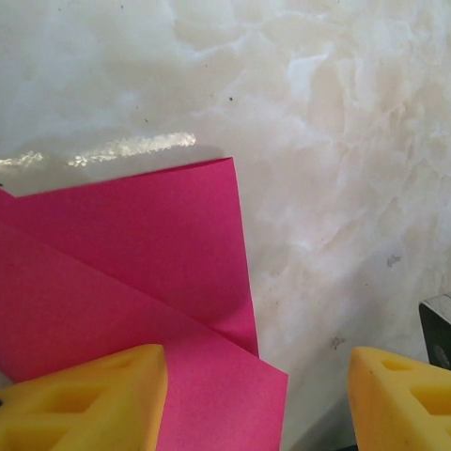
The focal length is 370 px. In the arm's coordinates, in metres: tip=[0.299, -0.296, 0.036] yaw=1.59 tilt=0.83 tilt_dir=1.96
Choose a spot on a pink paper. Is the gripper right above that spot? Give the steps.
Pink paper: pixel (162, 232)
Spot straight below the gripper: (217, 342)
Error right in the image ≈ -0.015 m
Error up in the image ≈ 0.033 m
Image right, in the arm's axes = (cos(yaw), sin(yaw)) = (cos(1.59), sin(1.59)) = (-0.019, 1.000)
Image up, in the arm's axes = (-sin(yaw), cos(yaw)) = (-1.000, -0.019)
Move = error right × image right + error up × image up = -0.015 × (-0.019, 1.000) + 0.033 × (-1.000, -0.019) = (-0.033, -0.016) m
New position = tip + move = (0.299, -0.296) + (-0.033, -0.016) = (0.266, -0.312) m
Distance to move = √((-0.033)² + (-0.016)²) = 0.037 m
Lined up (within 0.02 m)? 0.037 ≥ 0.02, so no
